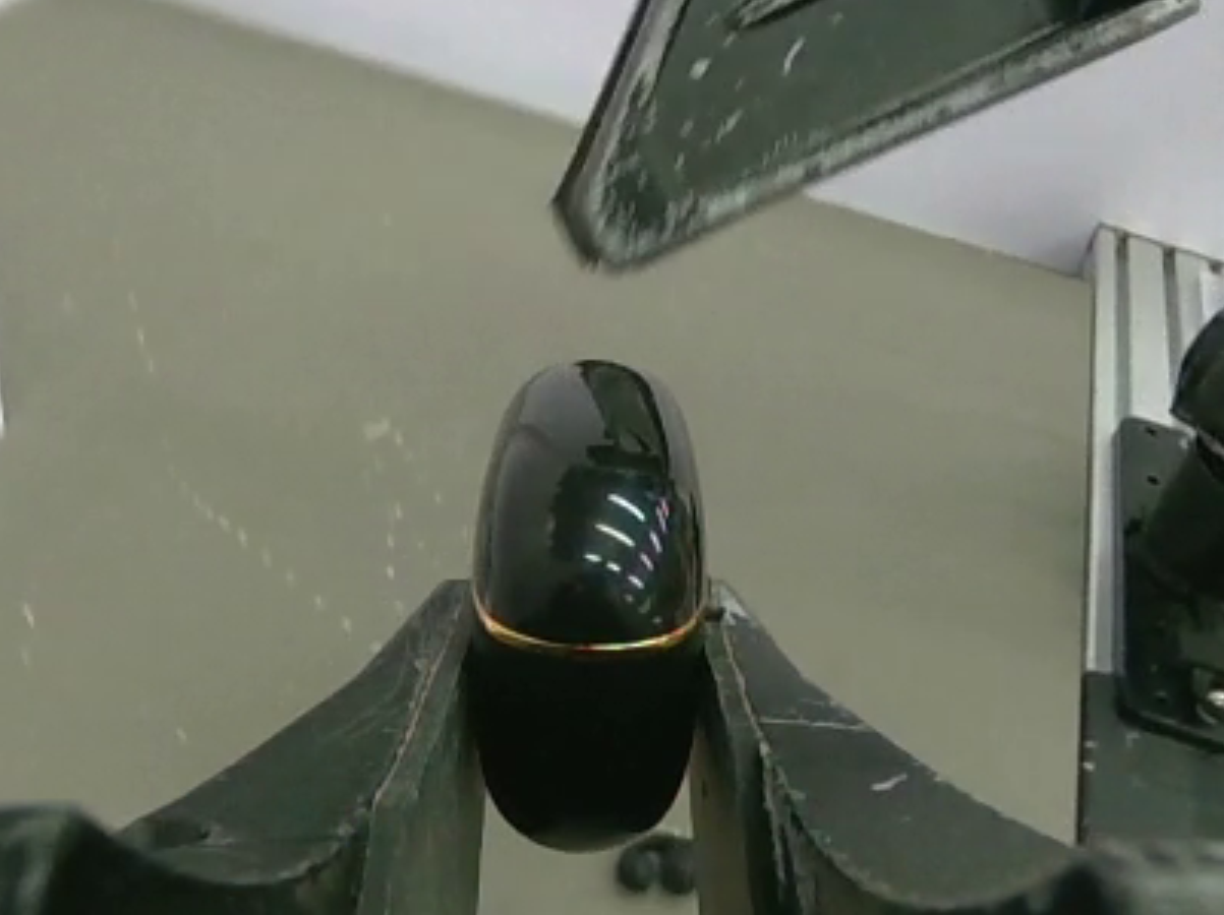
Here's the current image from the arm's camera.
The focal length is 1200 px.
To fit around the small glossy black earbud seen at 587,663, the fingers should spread 2 centimeters.
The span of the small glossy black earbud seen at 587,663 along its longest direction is 5 centimeters.
